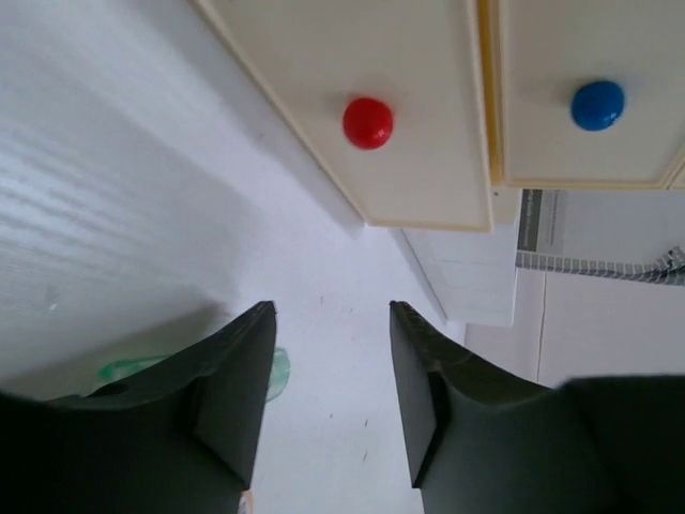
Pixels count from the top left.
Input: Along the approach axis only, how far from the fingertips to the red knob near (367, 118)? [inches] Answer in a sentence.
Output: The forward distance from the fingertips along the gripper's axis to the red knob near (367, 118) is 2.1 in.
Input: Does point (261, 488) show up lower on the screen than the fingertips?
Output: Yes.
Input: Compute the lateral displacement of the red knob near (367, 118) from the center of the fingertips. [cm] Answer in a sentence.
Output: I need to move sideways to line up with the red knob near (367, 118), and the move is 1.4 cm to the right.
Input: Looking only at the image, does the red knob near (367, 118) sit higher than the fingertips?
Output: Yes.
